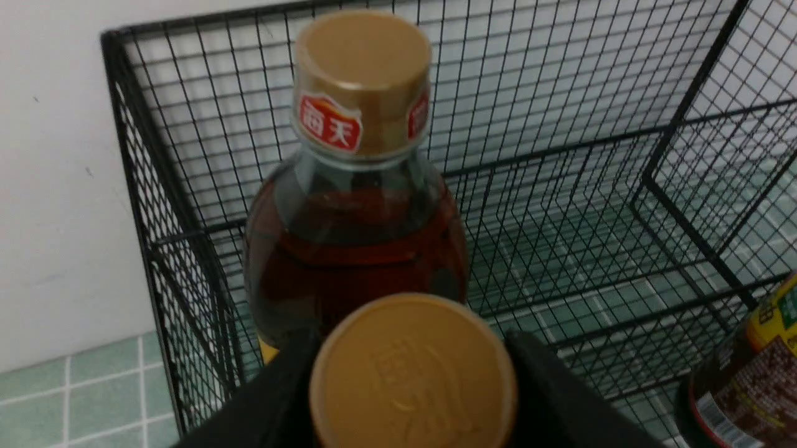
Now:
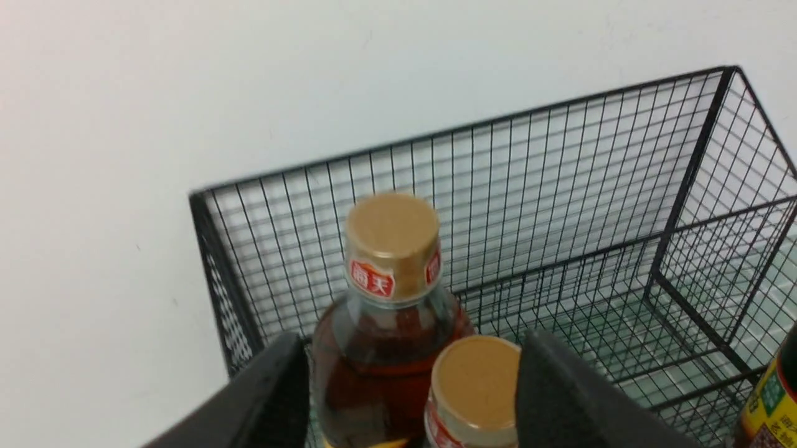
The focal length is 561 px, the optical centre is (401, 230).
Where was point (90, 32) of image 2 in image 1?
out of view
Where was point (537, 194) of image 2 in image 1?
[536, 77]
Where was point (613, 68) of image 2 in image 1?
out of view
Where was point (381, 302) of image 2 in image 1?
[341, 158]
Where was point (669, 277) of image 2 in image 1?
[659, 180]
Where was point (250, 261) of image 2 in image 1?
[183, 127]
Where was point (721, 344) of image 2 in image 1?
[711, 254]
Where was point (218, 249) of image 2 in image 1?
[141, 108]
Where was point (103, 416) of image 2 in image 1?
[11, 306]
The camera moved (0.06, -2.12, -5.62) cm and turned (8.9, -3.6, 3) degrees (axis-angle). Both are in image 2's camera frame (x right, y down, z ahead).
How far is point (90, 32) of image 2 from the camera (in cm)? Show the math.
Match in image 1: out of view, so can't triangulate
Depth ≈ 24.0 cm
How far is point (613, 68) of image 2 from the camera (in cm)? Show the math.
Match in image 1: out of view, so can't triangulate
Depth ≈ 35.4 cm
